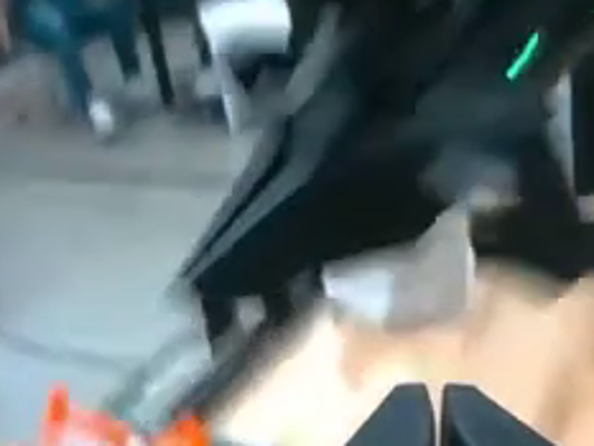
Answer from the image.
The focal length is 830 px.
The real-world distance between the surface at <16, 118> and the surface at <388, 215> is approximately 521cm.
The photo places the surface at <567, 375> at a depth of 55cm.
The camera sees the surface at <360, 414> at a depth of 55cm.
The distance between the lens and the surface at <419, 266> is 63cm.
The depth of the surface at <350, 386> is 58cm.
